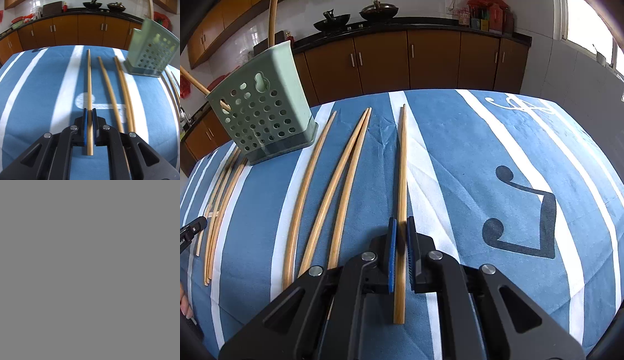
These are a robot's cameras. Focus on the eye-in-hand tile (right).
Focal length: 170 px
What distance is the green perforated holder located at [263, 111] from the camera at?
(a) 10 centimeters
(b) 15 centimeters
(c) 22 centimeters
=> b
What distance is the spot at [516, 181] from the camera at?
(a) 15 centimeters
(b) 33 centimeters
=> a
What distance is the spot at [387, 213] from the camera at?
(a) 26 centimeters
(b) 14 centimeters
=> b
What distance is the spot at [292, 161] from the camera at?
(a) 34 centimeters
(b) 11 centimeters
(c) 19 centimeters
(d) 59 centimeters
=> c
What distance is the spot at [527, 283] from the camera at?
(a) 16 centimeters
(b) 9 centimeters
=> b
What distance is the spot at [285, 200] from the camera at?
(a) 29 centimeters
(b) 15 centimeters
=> b
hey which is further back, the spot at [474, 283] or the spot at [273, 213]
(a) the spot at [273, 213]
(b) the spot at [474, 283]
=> a
